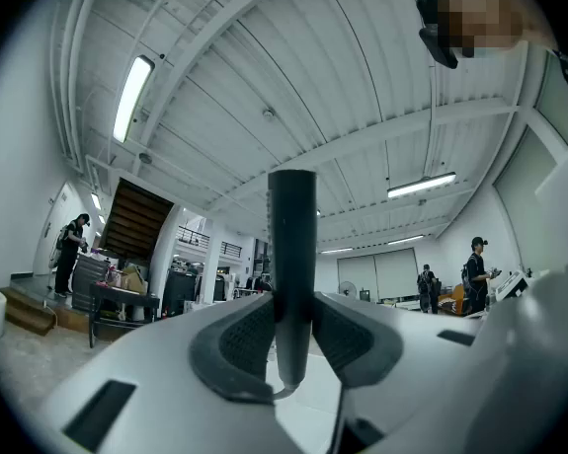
What distance is point (244, 101) from the camera at? -> 1.21 m
Say the depth of point (217, 238). -> 3.20 m
Distance, point (376, 185) to point (248, 147)? -> 2.16 m
Let me know whether point (201, 97) is farther from the camera than 2 m. -> nope
In this picture, how far from the camera is point (168, 137)? -> 1.53 m
